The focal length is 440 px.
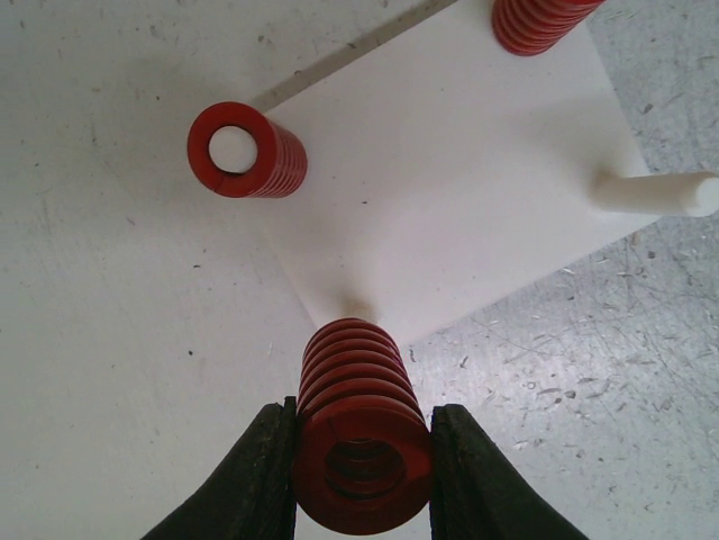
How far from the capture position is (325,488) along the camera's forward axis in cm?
8.5

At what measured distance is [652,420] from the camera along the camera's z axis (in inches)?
8.57

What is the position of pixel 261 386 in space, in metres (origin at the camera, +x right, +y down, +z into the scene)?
(-0.053, 0.056, 0.220)

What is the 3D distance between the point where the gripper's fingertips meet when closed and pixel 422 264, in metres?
0.109

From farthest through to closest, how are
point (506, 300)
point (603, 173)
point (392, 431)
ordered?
point (506, 300)
point (603, 173)
point (392, 431)

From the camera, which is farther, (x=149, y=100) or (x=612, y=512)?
(x=612, y=512)

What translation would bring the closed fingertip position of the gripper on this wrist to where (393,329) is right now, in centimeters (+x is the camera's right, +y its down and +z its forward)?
(1.2, -0.9, 10.5)

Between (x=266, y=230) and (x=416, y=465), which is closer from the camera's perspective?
(x=416, y=465)

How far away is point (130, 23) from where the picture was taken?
0.193 meters

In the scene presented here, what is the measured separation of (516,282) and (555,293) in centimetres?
2.8

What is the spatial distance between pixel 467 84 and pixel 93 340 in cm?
21.5

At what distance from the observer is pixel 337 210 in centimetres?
19.1

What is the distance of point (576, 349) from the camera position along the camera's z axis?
8.36 inches

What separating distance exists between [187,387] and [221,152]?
0.137 meters

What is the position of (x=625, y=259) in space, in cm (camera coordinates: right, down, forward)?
(12.2, -0.8, 20.4)

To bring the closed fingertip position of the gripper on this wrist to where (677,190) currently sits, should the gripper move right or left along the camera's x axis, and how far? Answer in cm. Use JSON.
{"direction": "right", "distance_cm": 9.6}

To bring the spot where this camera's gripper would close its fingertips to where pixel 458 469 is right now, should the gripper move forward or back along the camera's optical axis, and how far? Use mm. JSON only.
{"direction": "back", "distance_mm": 24}

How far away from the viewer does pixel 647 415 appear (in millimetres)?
217

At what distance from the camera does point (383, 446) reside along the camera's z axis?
9.3cm

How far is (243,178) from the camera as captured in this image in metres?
0.139

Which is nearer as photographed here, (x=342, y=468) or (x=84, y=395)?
(x=342, y=468)

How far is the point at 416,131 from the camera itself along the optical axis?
18.4 cm

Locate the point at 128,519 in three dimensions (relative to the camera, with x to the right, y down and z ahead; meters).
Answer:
(-0.130, 0.133, 0.236)

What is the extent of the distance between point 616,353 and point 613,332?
0.036ft

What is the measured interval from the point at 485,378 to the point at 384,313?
0.063 m

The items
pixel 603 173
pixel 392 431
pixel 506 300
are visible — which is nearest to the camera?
pixel 392 431
